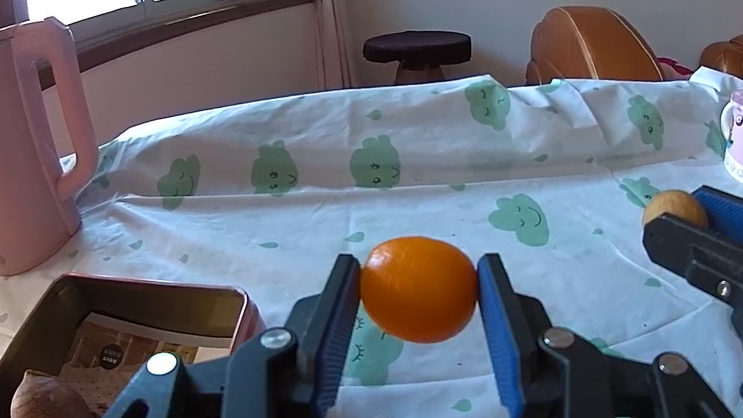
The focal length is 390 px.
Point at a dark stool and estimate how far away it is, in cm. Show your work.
Position in the image: (423, 51)
Opposite edges: (364, 57), (470, 57)
Size in pixels = 470 - 364 = 106 px
Real size ≈ 56.3 cm
Distance = focal length * real size / size in pixels = 390 * 56.3 / 106 = 207.1 cm
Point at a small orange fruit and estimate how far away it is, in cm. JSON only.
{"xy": [420, 283], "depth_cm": 11.1}
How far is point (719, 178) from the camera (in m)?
0.318
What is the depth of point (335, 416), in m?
0.149
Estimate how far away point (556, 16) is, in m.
1.471
